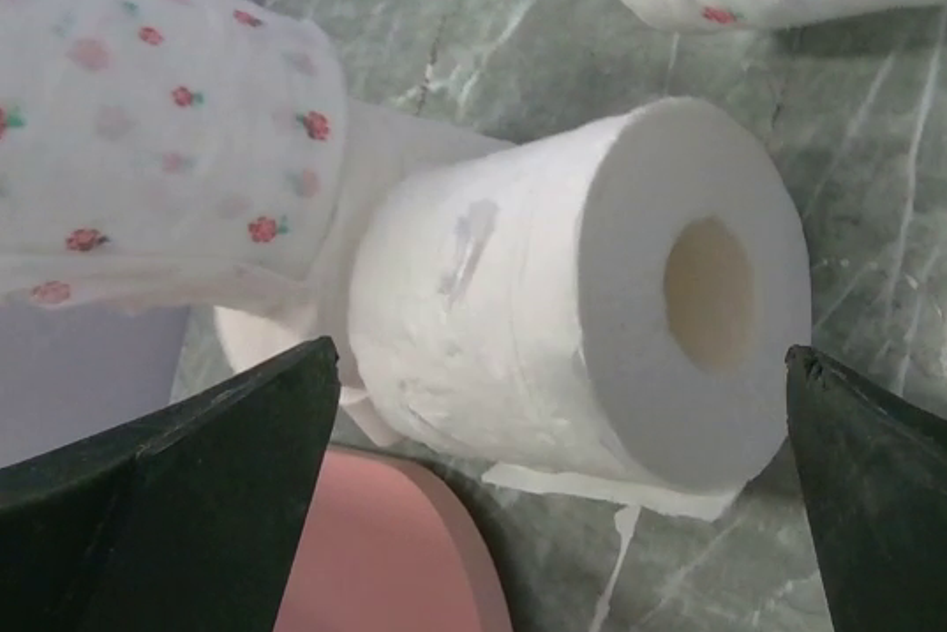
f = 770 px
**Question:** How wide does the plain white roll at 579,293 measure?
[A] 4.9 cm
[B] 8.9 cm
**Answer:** [B]

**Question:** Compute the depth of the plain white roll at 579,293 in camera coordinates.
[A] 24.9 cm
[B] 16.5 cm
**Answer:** [B]

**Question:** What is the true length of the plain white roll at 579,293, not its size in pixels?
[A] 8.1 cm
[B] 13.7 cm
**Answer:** [B]

